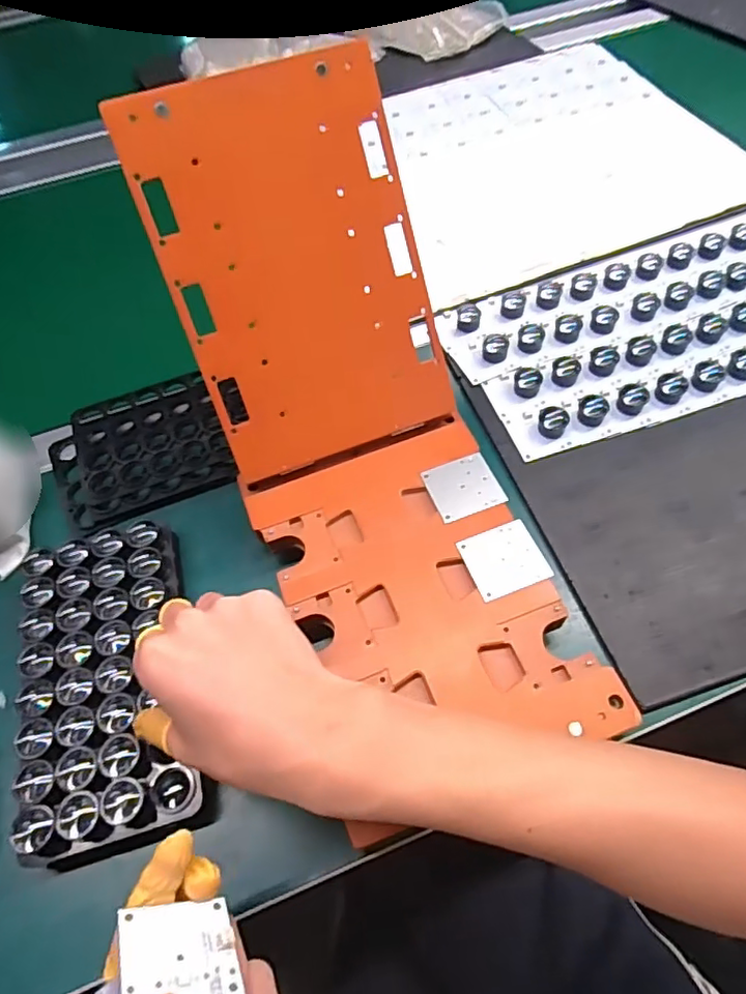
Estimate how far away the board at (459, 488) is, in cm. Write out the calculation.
Edges: (430, 498), (494, 475)
Real size: about 4.7 cm
Size in pixels = sqrt((494 - 430)^2 + (498 - 475)^2) = 68 px
Focal length: about 590 px
Distance = focal length * real size / size in pixels = 590 * 4.7 / 68 = 40.8 cm
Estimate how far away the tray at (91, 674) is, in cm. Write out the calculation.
Edges: (78, 540), (110, 852)
Real size: about 19.6 cm
Size in pixels = sqrt((110 - 78)^2 + (852 - 540)^2) = 314 px
Distance = focal length * real size / size in pixels = 590 * 19.6 / 314 = 36.8 cm
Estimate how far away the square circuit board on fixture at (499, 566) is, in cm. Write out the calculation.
Edges: (469, 574), (538, 546)
Real size: about 4.7 cm
Size in pixels = sqrt((538 - 469)^2 + (574 - 546)^2) = 74 px
Distance = focal length * real size / size in pixels = 590 * 4.7 / 74 = 37.5 cm
